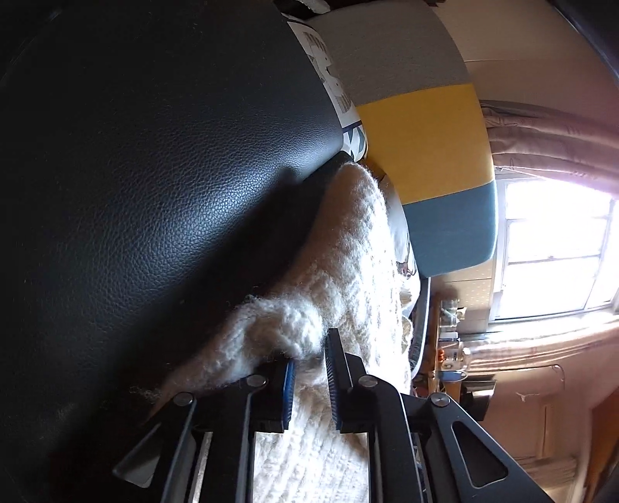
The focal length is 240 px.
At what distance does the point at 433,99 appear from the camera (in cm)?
53.1

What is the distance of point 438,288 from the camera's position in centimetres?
131.0

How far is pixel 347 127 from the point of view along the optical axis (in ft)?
1.618

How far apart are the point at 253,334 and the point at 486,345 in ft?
5.953

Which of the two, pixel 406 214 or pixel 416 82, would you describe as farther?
pixel 406 214

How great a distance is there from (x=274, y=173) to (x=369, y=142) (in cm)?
67.5

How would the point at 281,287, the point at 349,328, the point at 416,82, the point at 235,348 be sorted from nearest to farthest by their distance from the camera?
the point at 235,348
the point at 281,287
the point at 349,328
the point at 416,82

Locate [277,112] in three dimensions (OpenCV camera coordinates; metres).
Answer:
(-0.025, -0.128, 0.161)

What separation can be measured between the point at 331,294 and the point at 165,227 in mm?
91

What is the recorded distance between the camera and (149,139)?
3.14 inches

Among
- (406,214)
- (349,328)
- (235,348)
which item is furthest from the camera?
(406,214)

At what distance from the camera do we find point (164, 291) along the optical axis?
0.293 ft

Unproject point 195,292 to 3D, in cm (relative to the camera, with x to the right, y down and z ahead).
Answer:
(-5.4, 1.0, 10.4)

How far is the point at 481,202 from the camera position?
2.287 ft

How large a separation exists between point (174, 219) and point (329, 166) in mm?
183

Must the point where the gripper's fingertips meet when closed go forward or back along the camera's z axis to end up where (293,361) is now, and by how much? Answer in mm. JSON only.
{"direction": "back", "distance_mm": 32}

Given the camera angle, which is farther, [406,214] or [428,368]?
[428,368]

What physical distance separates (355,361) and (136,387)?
96 mm

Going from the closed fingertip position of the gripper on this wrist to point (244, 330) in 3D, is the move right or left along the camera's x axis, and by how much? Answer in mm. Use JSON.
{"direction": "left", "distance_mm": 25}

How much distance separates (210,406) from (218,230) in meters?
0.085

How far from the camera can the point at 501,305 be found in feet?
4.185

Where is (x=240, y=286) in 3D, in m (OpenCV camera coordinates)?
(-0.037, 0.009, 0.125)

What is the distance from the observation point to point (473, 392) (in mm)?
1845

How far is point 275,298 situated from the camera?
0.108 m

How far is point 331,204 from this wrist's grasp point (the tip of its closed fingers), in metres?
0.085

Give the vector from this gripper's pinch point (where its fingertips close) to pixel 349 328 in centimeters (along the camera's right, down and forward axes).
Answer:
(2.5, 0.1, 1.3)

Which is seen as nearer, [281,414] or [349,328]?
[281,414]
